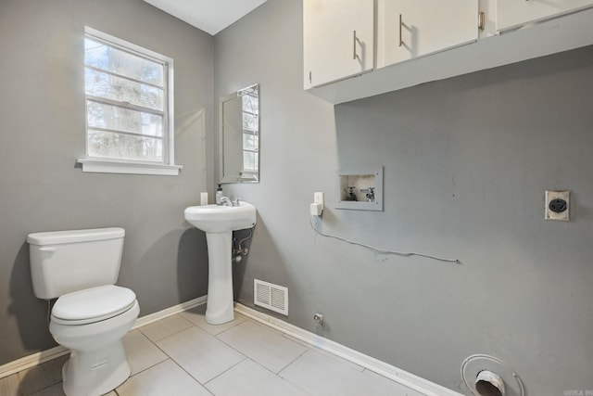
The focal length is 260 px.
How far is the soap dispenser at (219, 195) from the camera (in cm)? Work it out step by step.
Endpoints: (219, 183), (219, 204)
Physical span ≈ 18.5 cm
Apparent span = 204 − 183 = 21 px
Depth = focal length × physical span ÷ apparent span = 260 × 18.5 ÷ 21 = 229.0 cm
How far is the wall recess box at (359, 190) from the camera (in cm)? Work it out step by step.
Endpoints: (339, 188), (383, 188)
Physical span ≈ 27.5 cm
Apparent span = 383 − 339 = 44 px
Depth = focal length × physical span ÷ apparent span = 260 × 27.5 ÷ 44 = 162.5 cm
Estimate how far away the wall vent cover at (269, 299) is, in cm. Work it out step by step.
Endpoints: (254, 279), (287, 315)
Physical span ≈ 39.2 cm
Apparent span = √((287 − 254)² + (315 − 279)²) = 49 px
Depth = focal length × physical span ÷ apparent span = 260 × 39.2 ÷ 49 = 208.0 cm
